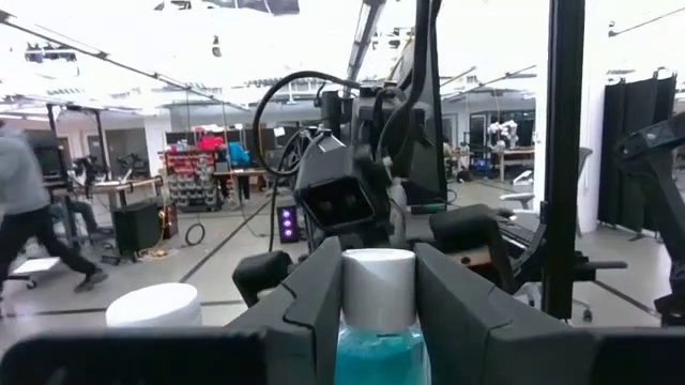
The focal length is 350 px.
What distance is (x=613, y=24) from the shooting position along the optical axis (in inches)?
148.93

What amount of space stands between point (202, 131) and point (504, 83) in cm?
439.4

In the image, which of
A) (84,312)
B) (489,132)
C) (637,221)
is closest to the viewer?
(84,312)

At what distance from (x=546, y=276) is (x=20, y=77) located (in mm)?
6268

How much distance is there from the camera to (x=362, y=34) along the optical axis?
3424mm

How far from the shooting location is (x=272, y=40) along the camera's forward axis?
15.657 feet

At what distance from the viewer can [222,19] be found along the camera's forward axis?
416.2cm

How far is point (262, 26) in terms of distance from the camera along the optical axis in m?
4.371

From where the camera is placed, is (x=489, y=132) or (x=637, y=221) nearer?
(x=637, y=221)

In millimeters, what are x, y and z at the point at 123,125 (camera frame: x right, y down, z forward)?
(-3276, -1035, 5074)

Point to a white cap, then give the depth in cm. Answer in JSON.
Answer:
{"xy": [379, 291], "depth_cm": 9.0}

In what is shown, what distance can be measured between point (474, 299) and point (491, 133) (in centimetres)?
519.9

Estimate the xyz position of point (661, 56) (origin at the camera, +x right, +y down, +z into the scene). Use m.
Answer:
(3.231, -1.426, 3.506)

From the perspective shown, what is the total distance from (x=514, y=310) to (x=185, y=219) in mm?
5748

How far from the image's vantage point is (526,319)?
0.061 m

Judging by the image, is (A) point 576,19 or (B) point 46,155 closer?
(A) point 576,19

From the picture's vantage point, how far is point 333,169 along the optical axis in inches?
8.83

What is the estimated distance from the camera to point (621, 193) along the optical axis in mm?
3432
